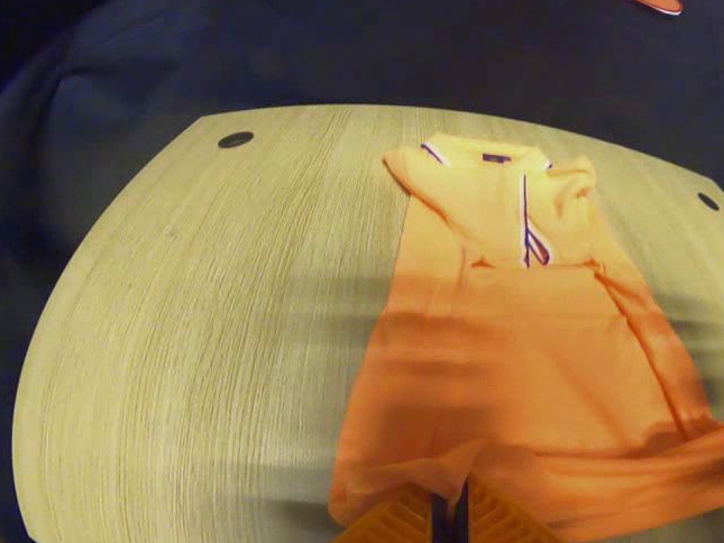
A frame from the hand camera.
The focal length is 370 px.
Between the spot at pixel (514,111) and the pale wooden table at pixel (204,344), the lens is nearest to the pale wooden table at pixel (204,344).
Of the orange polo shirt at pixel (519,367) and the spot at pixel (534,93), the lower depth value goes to the orange polo shirt at pixel (519,367).
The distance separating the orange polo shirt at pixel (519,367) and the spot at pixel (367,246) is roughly eighteen centimetres.
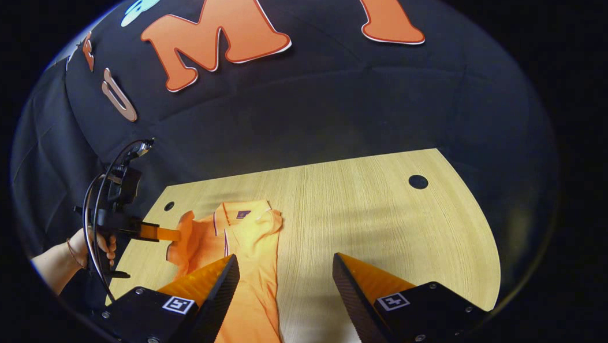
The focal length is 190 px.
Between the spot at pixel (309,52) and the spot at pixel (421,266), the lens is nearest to the spot at pixel (421,266).
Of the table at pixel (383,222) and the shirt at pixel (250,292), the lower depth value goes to the shirt.
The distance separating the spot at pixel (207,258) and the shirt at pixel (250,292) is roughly fifteen centimetres.
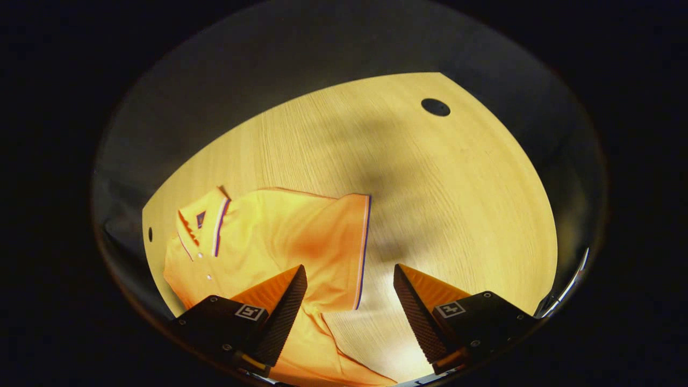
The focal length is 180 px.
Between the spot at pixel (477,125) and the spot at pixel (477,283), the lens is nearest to the spot at pixel (477,283).
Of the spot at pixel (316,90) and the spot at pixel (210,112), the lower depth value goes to the spot at pixel (210,112).
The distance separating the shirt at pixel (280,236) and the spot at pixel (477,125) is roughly forty centimetres.
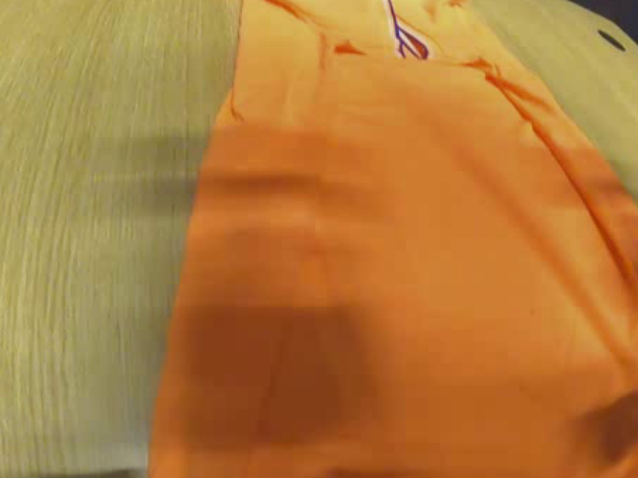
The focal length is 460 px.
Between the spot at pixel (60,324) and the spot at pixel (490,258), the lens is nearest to the spot at pixel (60,324).
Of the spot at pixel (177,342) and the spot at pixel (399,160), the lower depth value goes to the spot at pixel (177,342).
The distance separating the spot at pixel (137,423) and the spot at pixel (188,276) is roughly eight centimetres.
